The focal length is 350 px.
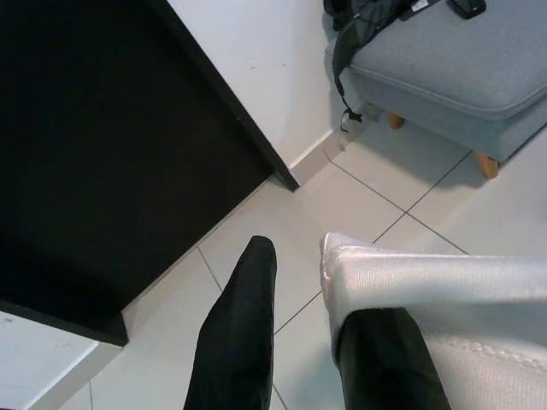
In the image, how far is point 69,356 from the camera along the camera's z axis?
3.452 ft

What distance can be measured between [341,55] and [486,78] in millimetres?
341

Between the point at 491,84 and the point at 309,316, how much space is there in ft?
2.079

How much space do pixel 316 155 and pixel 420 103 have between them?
398 mm

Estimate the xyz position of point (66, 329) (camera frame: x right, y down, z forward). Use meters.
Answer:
(-0.601, 0.354, 0.983)

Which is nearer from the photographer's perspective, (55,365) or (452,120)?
(452,120)

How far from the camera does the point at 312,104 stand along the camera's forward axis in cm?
99.1

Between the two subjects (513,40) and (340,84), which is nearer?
(513,40)

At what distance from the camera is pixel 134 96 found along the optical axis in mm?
826

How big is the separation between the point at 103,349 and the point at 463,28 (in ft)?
4.198

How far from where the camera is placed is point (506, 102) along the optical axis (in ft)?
1.876

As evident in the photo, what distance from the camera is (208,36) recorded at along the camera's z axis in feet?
2.556

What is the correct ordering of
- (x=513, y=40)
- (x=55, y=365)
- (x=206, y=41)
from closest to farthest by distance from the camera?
(x=513, y=40), (x=206, y=41), (x=55, y=365)

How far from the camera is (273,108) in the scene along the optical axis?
940 millimetres

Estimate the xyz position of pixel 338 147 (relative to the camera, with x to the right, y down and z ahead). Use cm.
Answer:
(20.2, -18.9, 111.4)

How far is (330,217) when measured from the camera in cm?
100.7

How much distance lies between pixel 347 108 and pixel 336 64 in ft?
0.496

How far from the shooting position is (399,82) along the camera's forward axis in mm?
727

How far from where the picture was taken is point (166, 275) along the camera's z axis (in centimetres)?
118.1

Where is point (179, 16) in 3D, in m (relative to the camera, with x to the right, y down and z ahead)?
(-0.205, -0.402, 0.725)

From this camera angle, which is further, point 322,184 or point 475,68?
point 322,184

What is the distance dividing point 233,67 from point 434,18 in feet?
1.503

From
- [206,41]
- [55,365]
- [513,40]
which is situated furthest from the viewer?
[55,365]
